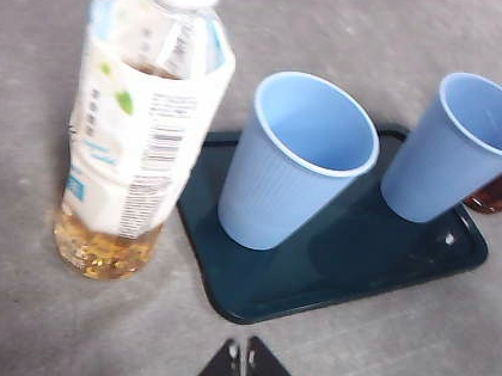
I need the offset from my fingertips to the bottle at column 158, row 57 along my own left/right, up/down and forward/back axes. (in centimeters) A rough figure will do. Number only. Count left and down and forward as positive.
+4, -6, +12
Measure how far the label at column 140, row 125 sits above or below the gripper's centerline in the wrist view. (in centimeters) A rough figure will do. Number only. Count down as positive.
-3
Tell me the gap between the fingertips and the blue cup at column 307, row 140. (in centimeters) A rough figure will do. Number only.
27
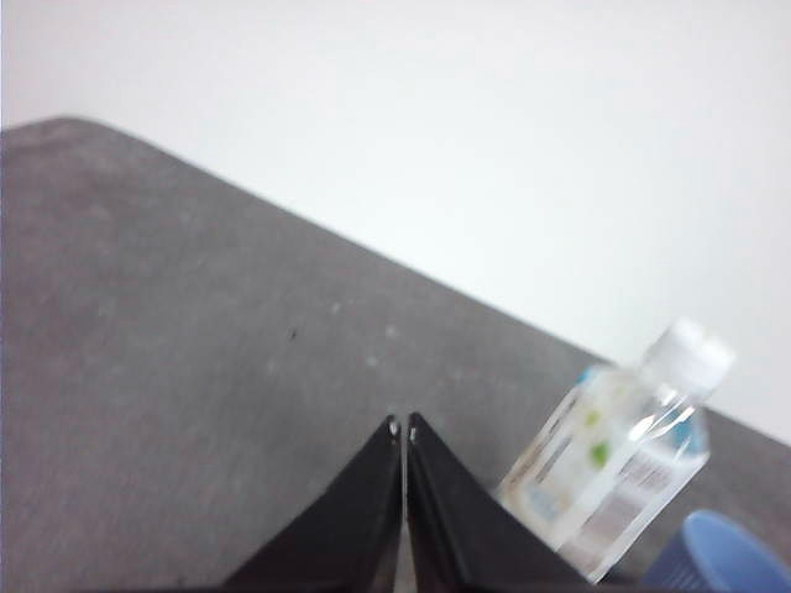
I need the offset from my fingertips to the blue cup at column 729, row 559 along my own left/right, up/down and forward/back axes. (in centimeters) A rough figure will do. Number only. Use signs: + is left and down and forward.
-19, +20, +16
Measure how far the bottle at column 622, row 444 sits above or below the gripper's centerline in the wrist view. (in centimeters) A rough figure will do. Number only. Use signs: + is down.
+7
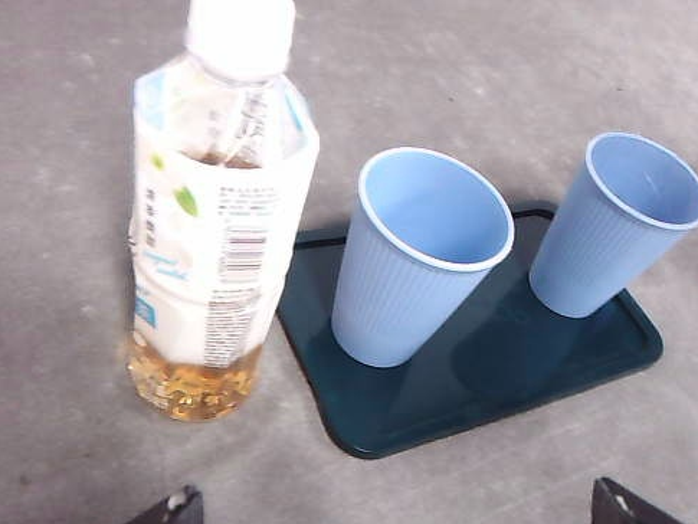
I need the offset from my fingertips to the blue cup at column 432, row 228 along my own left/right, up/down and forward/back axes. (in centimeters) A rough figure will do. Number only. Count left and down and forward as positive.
-2, +0, +27
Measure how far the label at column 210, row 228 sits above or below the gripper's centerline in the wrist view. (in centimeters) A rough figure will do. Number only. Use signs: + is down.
-3
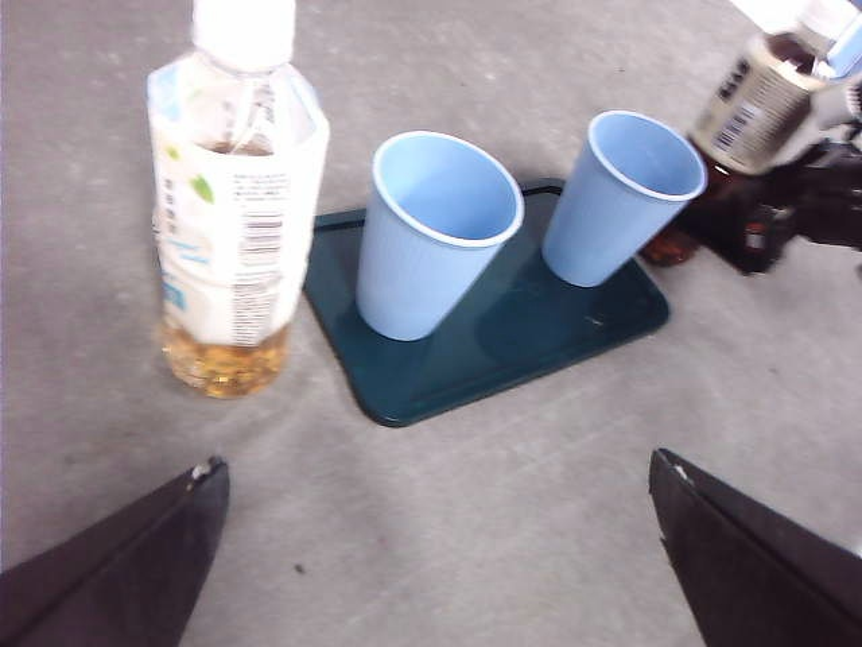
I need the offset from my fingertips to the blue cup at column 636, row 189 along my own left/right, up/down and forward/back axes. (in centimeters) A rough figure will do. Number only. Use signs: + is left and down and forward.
-12, -2, +28
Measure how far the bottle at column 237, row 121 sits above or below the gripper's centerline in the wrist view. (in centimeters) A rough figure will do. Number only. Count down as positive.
-6
